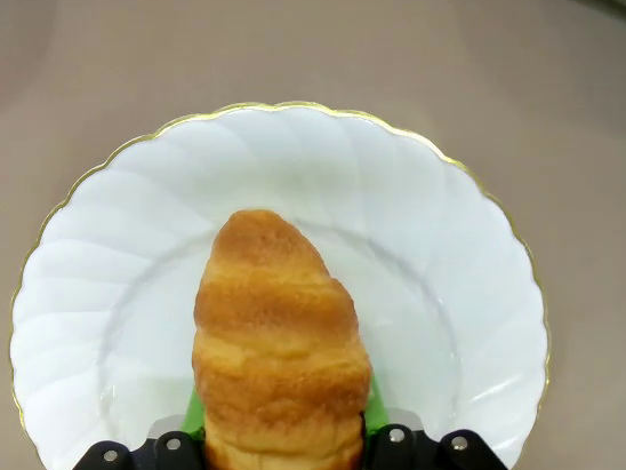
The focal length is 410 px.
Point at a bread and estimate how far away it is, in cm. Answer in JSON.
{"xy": [281, 360], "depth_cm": 10.9}
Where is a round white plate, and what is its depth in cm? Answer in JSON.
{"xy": [431, 261], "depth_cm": 13.5}
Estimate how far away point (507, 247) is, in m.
0.129
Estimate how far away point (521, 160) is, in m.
0.136
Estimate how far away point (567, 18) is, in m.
0.120
